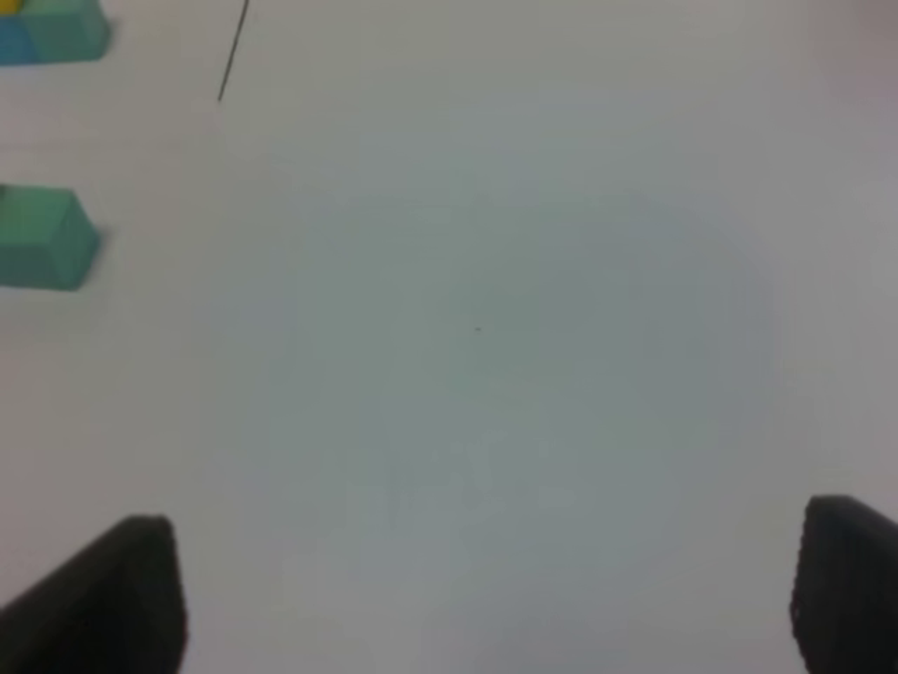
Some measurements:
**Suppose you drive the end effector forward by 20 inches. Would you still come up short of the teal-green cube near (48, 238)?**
No

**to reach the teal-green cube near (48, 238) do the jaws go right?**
No

